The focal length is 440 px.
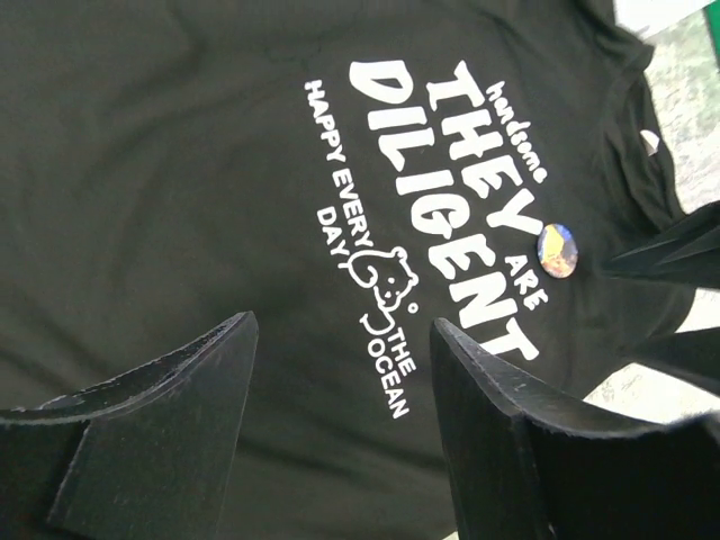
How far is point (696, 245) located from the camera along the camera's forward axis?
249 millimetres

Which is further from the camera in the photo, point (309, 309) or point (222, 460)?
point (309, 309)

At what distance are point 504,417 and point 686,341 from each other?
28.6 cm

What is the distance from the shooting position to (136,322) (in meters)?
0.252

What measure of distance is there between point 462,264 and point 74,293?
0.822 ft

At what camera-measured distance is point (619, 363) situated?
373mm

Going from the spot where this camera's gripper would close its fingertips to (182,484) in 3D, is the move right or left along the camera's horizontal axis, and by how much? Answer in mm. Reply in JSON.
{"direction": "left", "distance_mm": 30}

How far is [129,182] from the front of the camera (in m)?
0.254

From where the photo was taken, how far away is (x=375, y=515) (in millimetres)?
300

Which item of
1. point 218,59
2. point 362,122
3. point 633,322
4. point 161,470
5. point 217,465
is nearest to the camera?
point 161,470

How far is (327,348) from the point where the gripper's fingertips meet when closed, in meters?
0.149

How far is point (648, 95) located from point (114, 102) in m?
0.446

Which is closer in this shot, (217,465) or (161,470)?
(161,470)

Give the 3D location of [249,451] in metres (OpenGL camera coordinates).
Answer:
(-0.068, -0.111, -0.272)

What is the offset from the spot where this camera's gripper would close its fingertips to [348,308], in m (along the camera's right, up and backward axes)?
(-0.001, -0.007, -0.151)

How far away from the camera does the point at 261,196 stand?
28.2 cm

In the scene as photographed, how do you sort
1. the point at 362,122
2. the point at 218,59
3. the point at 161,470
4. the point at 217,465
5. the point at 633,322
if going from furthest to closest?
the point at 633,322 → the point at 362,122 → the point at 218,59 → the point at 217,465 → the point at 161,470

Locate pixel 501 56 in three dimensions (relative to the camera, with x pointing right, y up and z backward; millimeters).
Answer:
(117, 177, -359)

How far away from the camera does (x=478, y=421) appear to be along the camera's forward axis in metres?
0.087

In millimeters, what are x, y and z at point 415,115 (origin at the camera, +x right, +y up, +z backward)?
(43, 118, -328)

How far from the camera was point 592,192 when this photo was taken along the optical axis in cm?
38.3

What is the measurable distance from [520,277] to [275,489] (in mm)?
231

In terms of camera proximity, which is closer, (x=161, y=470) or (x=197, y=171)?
(x=161, y=470)

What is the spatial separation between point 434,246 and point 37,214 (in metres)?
0.247

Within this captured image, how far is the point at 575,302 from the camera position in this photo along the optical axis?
357mm

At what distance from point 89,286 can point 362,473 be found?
20.7cm

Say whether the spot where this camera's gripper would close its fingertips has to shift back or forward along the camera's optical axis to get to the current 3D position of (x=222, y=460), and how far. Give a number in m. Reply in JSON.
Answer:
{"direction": "back", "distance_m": 0.036}
